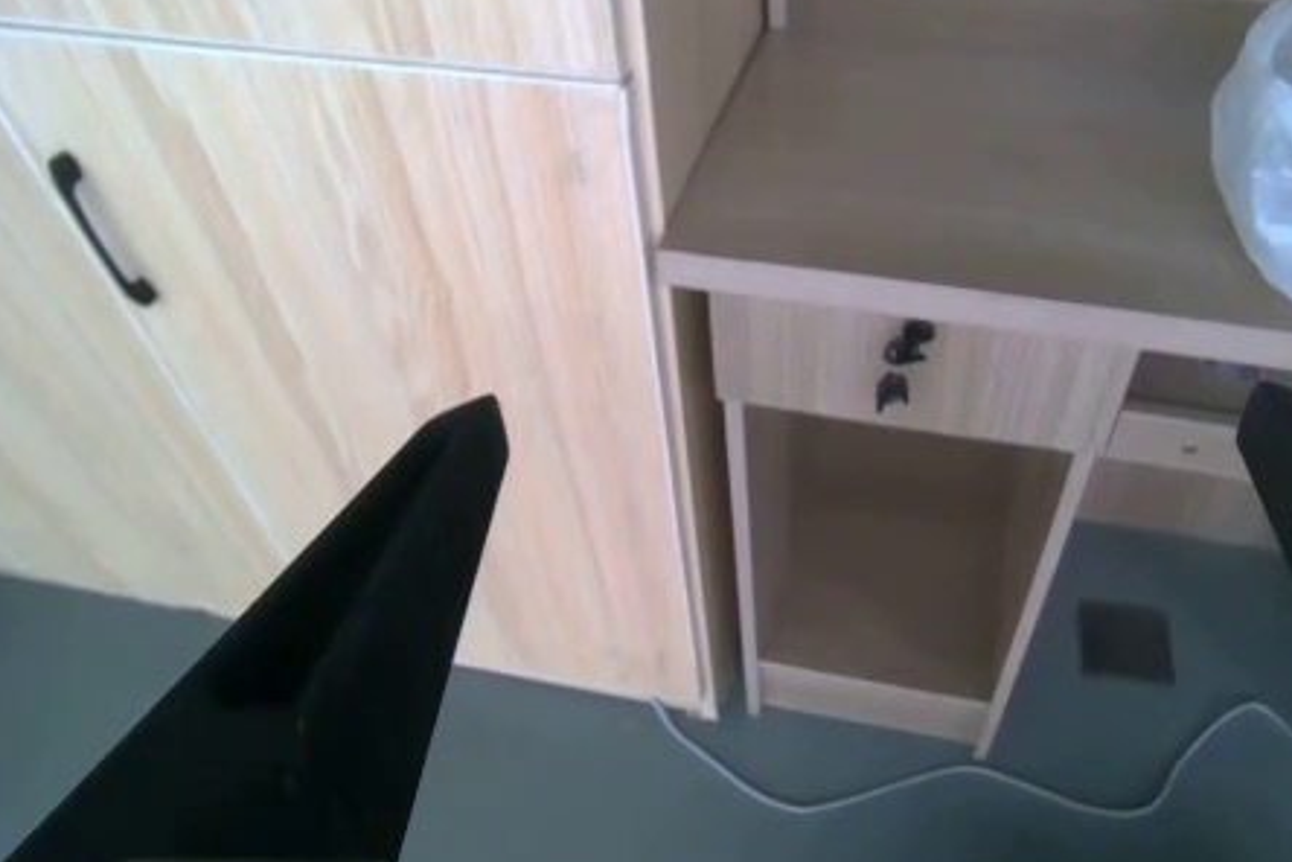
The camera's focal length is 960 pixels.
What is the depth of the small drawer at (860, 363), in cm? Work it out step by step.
True size: about 26.6 cm
Edges: (714, 342), (1120, 401)
Apparent size = sqrt((1120 - 714)^2 + (401 - 342)^2) = 410 px
Distance from the camera = focal length * true size / apparent size = 960 * 26.6 / 410 = 62.3 cm
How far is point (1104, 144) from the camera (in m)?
0.654
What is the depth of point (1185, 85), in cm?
70.1
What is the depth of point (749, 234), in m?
0.591
